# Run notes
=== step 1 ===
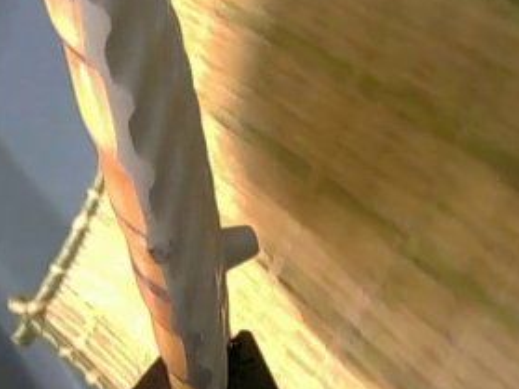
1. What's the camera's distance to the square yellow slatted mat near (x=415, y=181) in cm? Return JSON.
{"answer_cm": 18.9}
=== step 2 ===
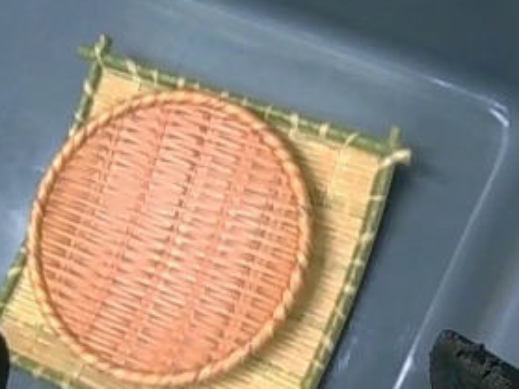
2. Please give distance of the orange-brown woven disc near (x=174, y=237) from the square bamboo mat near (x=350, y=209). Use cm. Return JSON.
{"answer_cm": 10.4}
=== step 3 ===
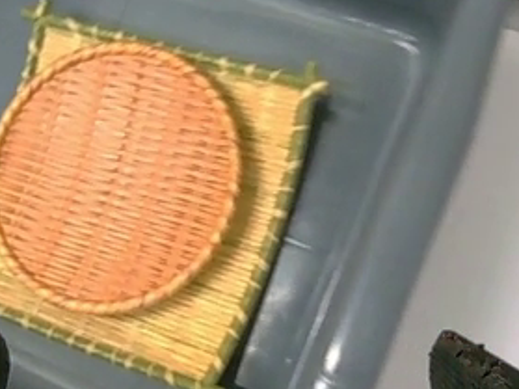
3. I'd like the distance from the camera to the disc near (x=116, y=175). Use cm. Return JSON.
{"answer_cm": 47.0}
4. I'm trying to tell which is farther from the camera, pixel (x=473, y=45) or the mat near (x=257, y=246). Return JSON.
{"answer": "mat near (x=257, y=246)"}
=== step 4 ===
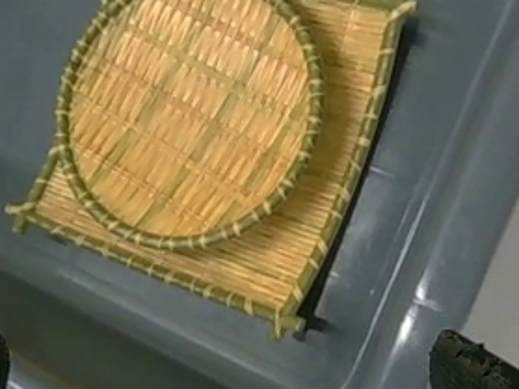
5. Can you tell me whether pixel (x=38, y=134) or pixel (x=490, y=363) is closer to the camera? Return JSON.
{"answer": "pixel (x=490, y=363)"}
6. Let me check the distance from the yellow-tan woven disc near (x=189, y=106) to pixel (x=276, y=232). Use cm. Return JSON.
{"answer_cm": 9.7}
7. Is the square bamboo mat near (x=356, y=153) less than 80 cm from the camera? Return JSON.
{"answer": true}
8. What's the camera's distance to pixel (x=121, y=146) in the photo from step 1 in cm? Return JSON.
{"answer_cm": 8.5}
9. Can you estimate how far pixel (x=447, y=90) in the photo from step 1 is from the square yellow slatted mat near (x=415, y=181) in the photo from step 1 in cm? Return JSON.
{"answer_cm": 2.4}
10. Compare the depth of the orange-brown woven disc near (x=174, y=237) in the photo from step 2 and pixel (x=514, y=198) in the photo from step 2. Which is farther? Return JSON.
{"answer": "orange-brown woven disc near (x=174, y=237) in the photo from step 2"}
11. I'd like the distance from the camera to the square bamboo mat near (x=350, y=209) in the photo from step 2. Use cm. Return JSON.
{"answer_cm": 42.1}
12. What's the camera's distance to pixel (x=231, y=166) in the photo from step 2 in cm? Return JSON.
{"answer_cm": 42.9}
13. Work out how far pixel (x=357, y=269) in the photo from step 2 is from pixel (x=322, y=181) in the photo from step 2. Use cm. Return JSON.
{"answer_cm": 5.5}
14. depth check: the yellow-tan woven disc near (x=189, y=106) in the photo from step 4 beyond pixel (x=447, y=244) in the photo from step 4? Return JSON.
{"answer": true}
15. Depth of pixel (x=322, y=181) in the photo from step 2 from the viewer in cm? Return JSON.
{"answer_cm": 42.9}
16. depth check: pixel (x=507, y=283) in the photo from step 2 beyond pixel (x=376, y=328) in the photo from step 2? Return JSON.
{"answer": false}
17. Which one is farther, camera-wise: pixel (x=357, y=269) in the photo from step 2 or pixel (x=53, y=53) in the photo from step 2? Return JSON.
{"answer": "pixel (x=53, y=53) in the photo from step 2"}
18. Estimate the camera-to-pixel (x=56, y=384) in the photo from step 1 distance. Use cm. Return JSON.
{"answer_cm": 34.7}
